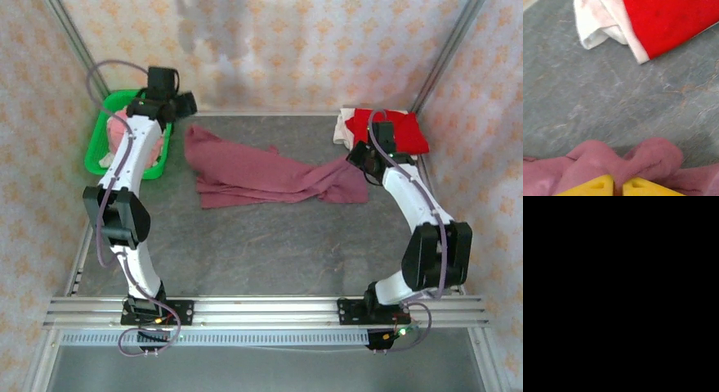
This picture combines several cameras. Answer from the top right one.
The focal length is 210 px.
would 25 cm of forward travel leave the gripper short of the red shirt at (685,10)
No
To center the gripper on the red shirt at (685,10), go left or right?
For the red shirt at (685,10), it's right.
